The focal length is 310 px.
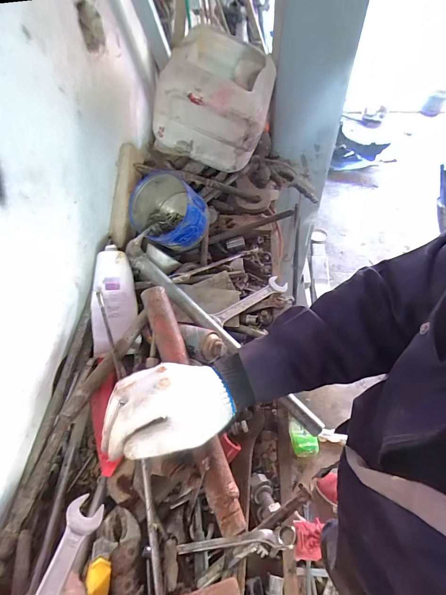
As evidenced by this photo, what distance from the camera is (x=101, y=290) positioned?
0.54m

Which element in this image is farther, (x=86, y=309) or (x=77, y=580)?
(x=86, y=309)

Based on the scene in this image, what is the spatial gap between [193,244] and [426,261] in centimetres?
44.3

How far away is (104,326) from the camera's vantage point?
1.677 ft

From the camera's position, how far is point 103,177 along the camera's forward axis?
0.61 m

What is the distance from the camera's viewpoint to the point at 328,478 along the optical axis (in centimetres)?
124.9

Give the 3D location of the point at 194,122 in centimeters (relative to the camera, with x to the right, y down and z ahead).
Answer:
(-5.8, -35.2, 62.5)

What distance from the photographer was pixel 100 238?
23.46 inches

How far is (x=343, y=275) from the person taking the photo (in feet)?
6.23

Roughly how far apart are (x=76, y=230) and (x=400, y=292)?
0.49m

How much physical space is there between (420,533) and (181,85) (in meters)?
0.70

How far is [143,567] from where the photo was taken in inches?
14.43

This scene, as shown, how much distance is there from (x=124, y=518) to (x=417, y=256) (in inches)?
18.41

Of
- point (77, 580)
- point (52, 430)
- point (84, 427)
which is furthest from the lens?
point (84, 427)

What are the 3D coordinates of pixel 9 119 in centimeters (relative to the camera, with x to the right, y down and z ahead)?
(-25.4, -21.2, 36.8)

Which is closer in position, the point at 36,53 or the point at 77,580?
the point at 77,580

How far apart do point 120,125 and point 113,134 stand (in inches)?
2.31

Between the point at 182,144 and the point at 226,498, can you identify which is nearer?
the point at 226,498

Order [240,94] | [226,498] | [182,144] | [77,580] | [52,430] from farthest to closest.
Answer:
1. [182,144]
2. [240,94]
3. [52,430]
4. [226,498]
5. [77,580]

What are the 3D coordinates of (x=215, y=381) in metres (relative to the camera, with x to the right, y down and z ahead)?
(-0.008, 0.097, 0.359)

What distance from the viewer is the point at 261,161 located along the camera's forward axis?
2.647ft

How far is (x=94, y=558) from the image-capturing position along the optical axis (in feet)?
1.13

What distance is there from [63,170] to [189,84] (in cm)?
28.5
